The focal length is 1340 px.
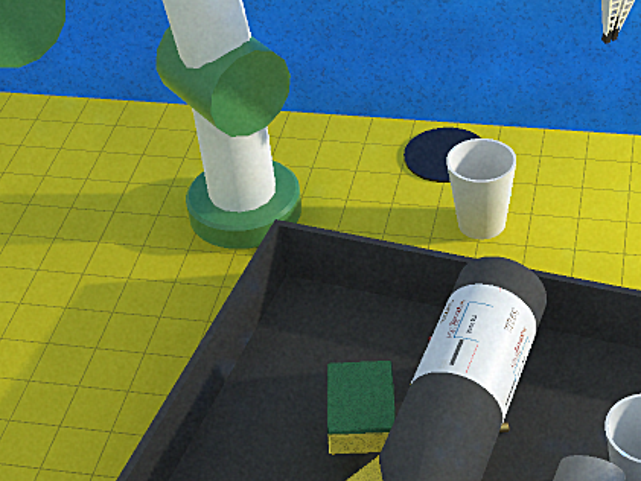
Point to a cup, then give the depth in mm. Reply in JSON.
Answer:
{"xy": [481, 197], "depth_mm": 1427}

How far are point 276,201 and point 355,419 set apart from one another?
371 mm

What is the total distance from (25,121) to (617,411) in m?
0.889

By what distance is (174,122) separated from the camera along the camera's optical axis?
169.0cm

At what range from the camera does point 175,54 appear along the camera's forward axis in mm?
1396

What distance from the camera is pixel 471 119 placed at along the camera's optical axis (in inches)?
72.26

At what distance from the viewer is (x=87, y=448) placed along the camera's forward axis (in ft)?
4.281

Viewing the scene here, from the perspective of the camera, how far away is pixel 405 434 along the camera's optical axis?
3.634ft

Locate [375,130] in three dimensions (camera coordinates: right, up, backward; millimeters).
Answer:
(67, 136, -1644)

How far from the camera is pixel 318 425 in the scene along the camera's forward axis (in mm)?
1296

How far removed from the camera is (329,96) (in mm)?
1863

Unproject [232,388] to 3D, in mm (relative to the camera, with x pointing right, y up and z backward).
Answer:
(-88, -149, -1342)

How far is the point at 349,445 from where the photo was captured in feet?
3.954

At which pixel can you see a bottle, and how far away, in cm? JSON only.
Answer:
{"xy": [459, 399], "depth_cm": 112.8}
